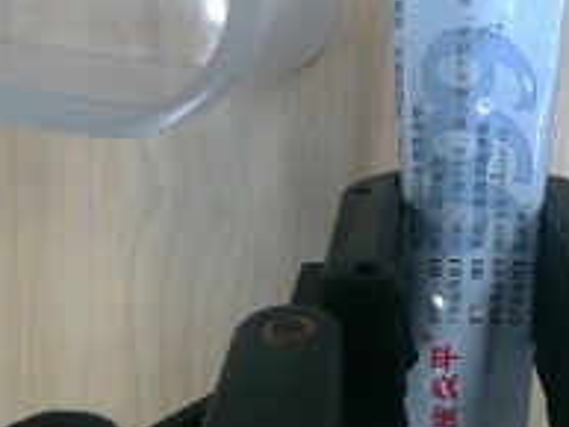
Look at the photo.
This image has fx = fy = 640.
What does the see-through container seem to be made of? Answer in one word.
Plastic

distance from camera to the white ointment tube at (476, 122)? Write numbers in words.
Eight centimetres

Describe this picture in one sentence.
A black robotic gripper holds a pale tube with printed Asian characters above a light wood-grain surface, with part of a clear container at the upper left.

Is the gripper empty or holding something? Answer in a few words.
Holding something

